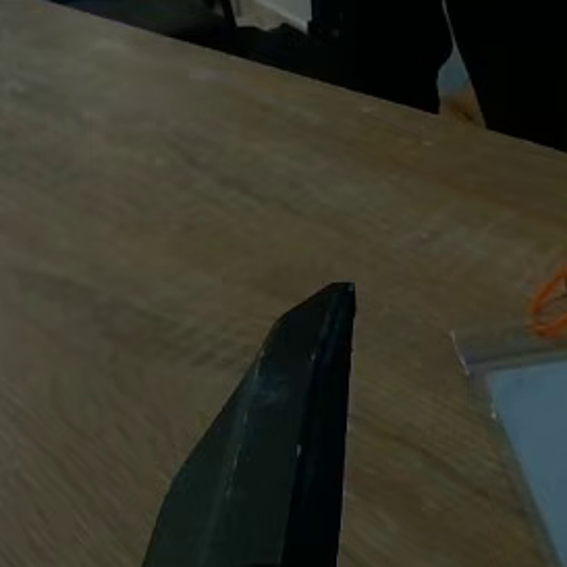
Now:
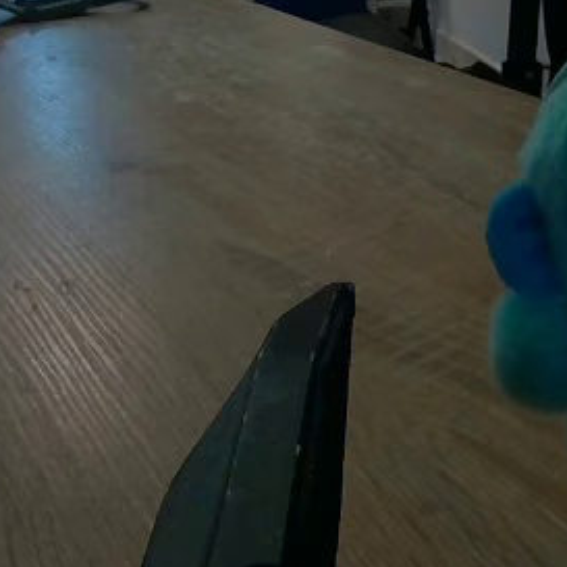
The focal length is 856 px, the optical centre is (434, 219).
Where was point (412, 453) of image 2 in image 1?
hidden
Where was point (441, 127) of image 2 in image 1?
[228, 121]
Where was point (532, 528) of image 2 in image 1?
hidden
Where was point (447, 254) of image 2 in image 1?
[236, 252]
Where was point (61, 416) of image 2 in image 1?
out of view
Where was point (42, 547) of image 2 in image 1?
out of view
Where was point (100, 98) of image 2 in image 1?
out of view
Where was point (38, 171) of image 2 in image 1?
out of view
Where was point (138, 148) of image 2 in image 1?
out of view
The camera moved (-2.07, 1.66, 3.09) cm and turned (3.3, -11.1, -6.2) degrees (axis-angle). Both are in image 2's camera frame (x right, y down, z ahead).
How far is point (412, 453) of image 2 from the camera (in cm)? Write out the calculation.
Same point in image 1: hidden, so can't triangulate
Depth by eye: about 23.8 cm
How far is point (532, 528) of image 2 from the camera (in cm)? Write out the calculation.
Same point in image 1: hidden, so can't triangulate
Depth by eye: about 21.3 cm
